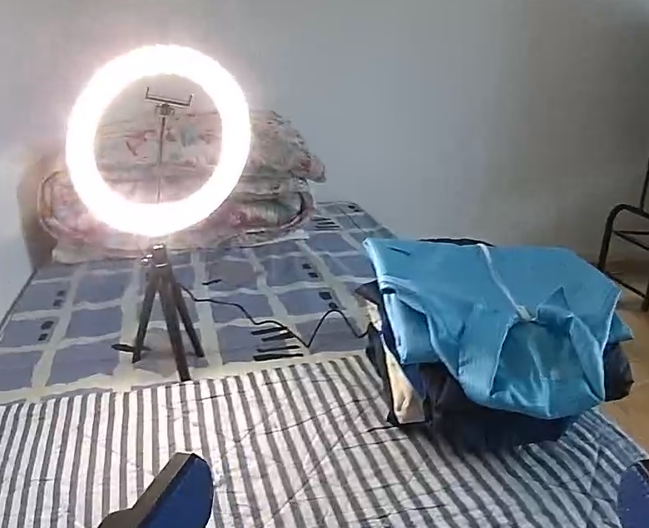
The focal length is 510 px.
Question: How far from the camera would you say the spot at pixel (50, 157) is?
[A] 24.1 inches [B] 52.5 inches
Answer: [B] 52.5 inches

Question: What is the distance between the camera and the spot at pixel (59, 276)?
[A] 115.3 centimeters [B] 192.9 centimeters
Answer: [A] 115.3 centimeters

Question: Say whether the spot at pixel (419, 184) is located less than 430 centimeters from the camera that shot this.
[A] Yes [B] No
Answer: [A] Yes

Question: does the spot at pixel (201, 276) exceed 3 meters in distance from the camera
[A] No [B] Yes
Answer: [A] No

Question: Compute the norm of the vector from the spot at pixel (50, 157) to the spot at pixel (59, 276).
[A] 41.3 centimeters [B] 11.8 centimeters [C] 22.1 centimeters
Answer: [A] 41.3 centimeters

